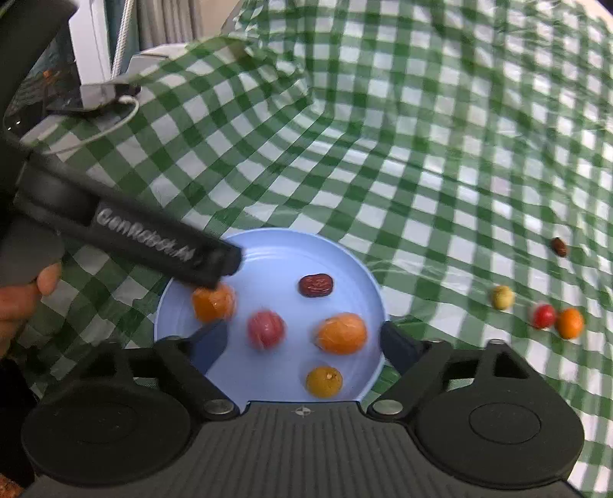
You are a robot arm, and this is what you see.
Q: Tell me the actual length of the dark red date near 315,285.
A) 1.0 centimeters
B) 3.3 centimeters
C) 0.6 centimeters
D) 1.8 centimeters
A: B) 3.3 centimeters
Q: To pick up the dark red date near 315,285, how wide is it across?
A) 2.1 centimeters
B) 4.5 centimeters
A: A) 2.1 centimeters
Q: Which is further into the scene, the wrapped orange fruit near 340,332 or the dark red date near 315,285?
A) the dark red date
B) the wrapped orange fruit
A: A) the dark red date
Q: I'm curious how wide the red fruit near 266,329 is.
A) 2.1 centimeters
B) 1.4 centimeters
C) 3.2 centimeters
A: C) 3.2 centimeters
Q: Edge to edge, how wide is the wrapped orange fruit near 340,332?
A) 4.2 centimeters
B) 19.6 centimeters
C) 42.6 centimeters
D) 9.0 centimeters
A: A) 4.2 centimeters
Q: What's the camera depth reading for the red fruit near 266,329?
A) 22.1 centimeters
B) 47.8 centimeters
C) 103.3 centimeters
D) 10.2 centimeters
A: A) 22.1 centimeters
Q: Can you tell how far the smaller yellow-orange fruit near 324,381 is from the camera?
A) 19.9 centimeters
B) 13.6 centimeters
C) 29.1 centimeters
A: A) 19.9 centimeters
